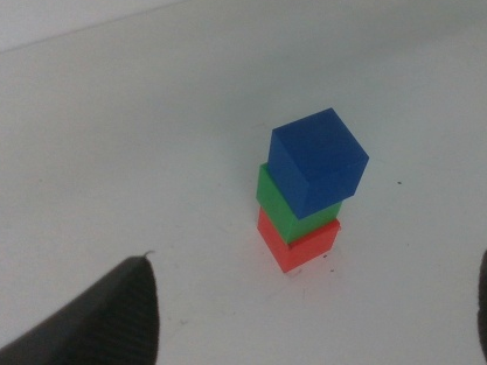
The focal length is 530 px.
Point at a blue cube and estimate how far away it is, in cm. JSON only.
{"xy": [317, 154], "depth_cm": 36.0}
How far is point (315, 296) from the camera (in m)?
0.45
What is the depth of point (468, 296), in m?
0.47
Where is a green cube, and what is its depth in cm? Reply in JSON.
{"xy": [293, 229], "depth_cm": 40.5}
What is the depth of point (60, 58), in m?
0.58
